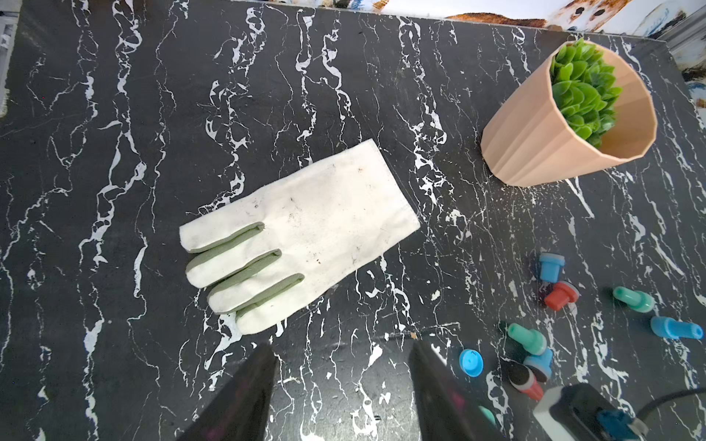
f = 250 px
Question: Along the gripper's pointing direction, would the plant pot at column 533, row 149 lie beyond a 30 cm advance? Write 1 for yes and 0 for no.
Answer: 0

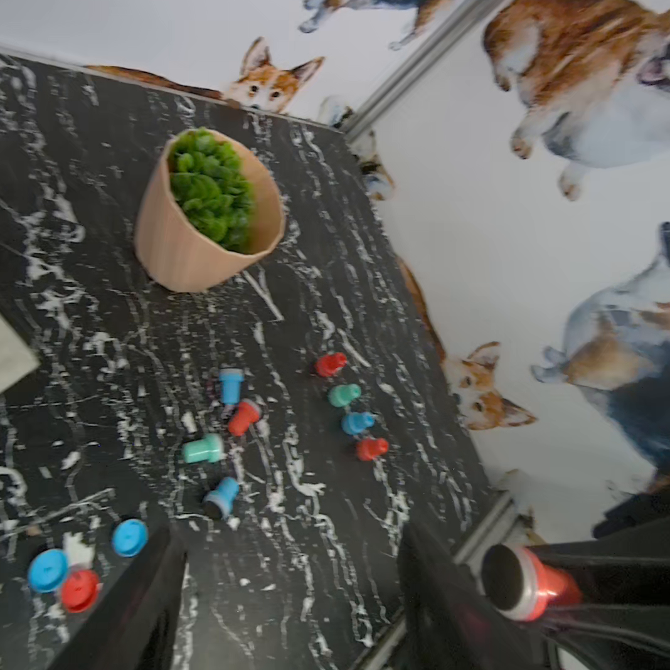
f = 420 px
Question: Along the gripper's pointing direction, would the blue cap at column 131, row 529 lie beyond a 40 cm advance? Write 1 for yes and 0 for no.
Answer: 0

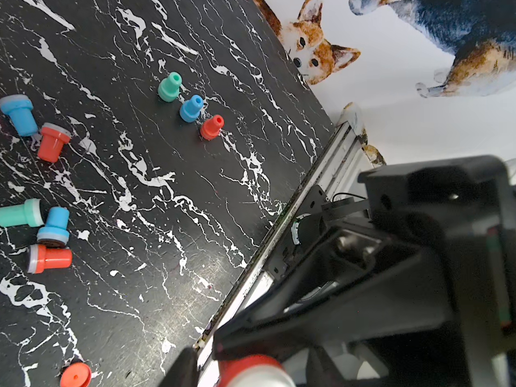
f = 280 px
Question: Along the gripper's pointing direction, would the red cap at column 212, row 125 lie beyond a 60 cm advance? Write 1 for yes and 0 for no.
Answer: 0

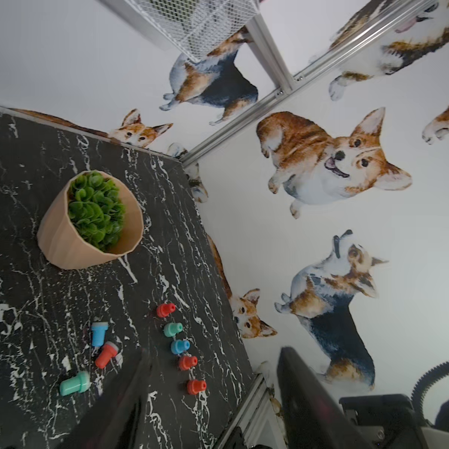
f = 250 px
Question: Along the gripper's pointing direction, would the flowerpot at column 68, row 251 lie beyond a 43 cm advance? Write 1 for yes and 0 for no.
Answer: 0

